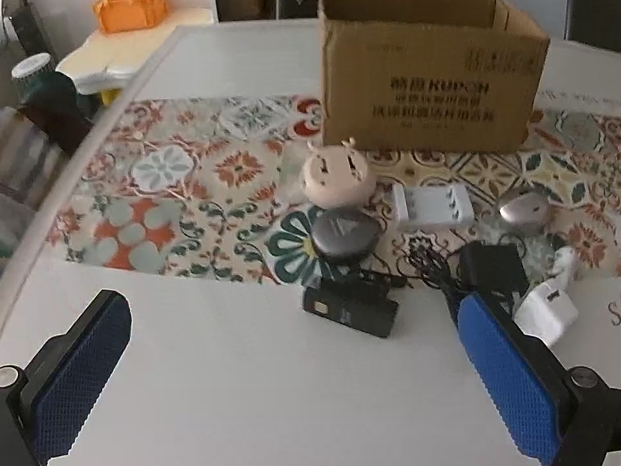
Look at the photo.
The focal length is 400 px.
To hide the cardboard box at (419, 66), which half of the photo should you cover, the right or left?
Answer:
Right
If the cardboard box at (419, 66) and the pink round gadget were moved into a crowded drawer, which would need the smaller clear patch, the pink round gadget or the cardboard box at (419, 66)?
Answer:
The pink round gadget
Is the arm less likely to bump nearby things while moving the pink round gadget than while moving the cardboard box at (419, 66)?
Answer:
Yes
